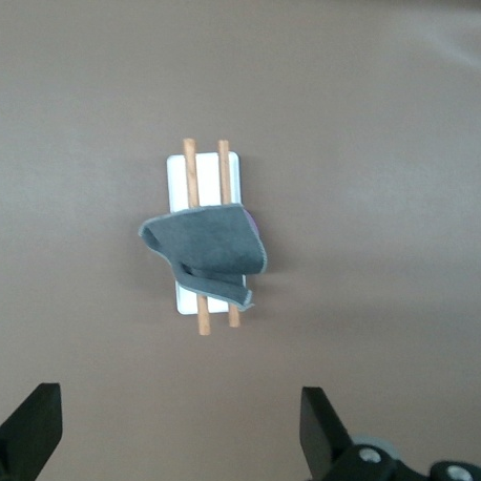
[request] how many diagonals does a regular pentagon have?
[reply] a regular pentagon has five diagonals.
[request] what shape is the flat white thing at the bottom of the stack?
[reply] it's a rectangle with rounded corners.
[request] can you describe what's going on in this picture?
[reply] a grey-blue cloth is draped over two wooden sticks lying on a flat white object, with dark gripper fingers at the bottom edge of the view.
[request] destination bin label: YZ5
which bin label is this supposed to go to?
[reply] bin YZ5
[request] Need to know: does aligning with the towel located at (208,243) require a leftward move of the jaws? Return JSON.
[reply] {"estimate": false}
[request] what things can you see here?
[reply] a cloth, two wooden sticks, a flat white object and gripper fingers
